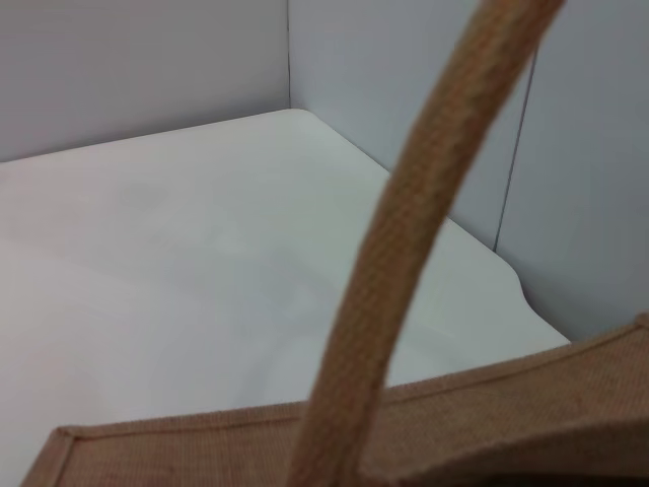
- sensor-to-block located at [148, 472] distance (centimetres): not found
